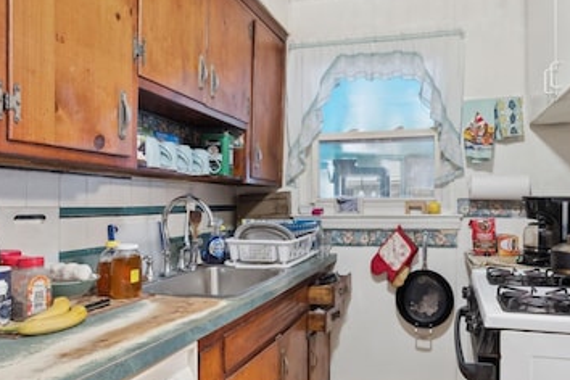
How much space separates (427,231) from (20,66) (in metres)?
1.92

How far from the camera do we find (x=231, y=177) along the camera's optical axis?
2090 mm

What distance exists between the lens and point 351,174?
2473 mm

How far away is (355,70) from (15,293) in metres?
1.97

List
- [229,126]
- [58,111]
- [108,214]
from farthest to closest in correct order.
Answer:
[229,126], [108,214], [58,111]

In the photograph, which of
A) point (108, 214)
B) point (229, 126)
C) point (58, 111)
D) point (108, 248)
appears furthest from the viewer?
point (229, 126)

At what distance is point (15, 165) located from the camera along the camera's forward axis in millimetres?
1352

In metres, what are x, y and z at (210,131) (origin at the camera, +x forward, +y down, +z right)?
(2.19, -0.30, -0.36)

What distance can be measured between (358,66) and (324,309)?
1.44 metres

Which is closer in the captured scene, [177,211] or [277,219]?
[177,211]

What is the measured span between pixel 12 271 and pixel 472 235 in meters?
1.98

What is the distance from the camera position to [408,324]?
2.24 m

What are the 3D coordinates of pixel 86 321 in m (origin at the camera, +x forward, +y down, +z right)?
(1.10, 0.34, -0.49)

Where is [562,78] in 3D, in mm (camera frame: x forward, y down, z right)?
(1398, -437, 1087)

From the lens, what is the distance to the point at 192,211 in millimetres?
2148

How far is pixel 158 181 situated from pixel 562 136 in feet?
6.96

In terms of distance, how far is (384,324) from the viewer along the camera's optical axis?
229cm

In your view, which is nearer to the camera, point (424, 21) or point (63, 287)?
point (63, 287)

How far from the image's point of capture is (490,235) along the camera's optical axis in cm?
201

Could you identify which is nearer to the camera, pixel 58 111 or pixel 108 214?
pixel 58 111

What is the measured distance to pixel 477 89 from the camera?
2.17 m

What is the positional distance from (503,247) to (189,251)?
161cm

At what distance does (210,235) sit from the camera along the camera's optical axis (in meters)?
2.20
